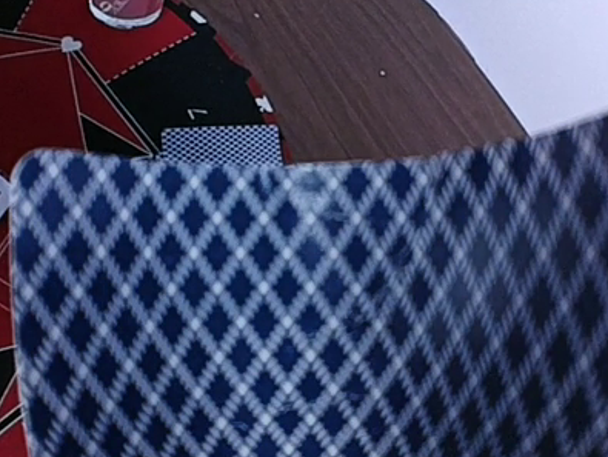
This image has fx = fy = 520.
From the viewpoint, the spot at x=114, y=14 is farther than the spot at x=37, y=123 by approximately 50 mm.
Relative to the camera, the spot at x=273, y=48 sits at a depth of 415 mm.
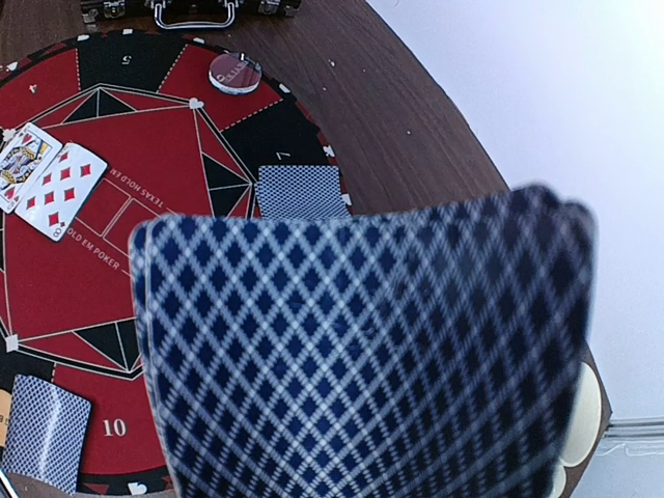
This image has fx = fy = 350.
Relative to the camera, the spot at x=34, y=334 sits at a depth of 206 mm.
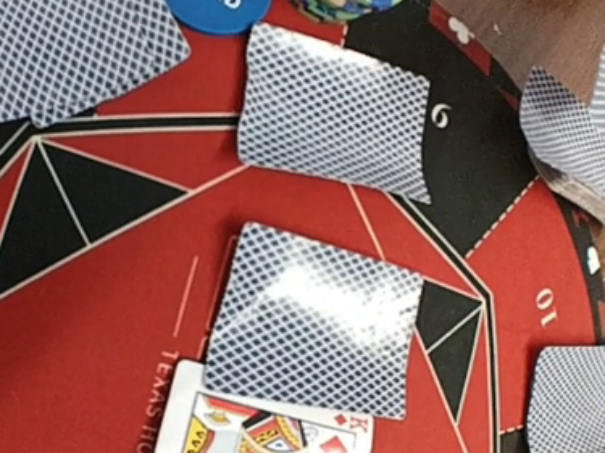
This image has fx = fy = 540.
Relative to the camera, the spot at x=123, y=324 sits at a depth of 172 mm.
